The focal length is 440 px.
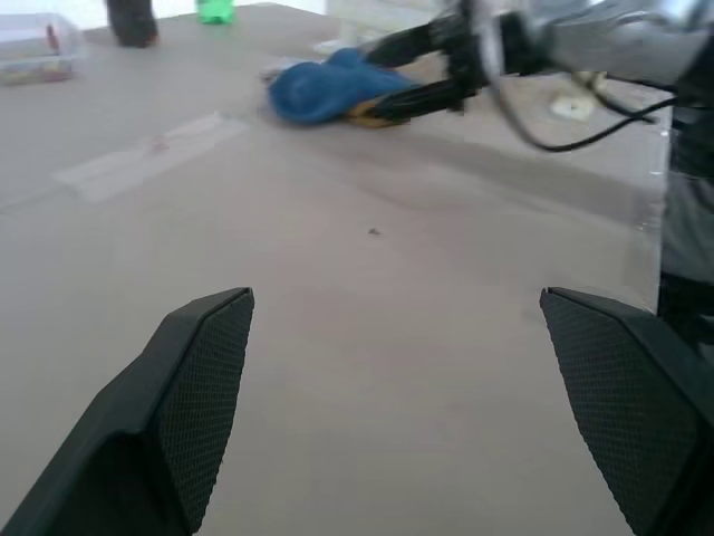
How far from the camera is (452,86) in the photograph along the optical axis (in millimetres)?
375

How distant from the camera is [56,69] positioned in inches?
18.69

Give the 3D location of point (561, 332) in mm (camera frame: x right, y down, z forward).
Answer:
(44, 15, 96)

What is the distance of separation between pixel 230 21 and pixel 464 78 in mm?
597

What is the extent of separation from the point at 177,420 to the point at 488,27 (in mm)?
378

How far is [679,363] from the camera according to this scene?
6.4cm

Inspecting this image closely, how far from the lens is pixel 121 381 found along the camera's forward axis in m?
0.063

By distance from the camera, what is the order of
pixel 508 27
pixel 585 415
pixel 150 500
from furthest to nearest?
pixel 508 27
pixel 585 415
pixel 150 500

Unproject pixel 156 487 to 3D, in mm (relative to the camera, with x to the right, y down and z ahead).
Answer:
(-29, 31, 60)

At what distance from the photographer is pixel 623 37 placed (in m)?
0.316

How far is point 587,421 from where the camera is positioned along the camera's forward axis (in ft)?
0.271

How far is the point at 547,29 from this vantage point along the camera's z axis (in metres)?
0.340

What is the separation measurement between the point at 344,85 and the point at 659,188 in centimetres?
32.1

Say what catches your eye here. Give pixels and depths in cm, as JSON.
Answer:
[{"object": "bottles", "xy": [133, 20], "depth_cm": 58.1}]

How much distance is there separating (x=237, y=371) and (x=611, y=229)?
346 mm

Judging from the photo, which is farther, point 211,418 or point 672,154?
point 672,154

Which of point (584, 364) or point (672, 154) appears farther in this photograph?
point (672, 154)

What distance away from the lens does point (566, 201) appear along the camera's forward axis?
37.1 centimetres
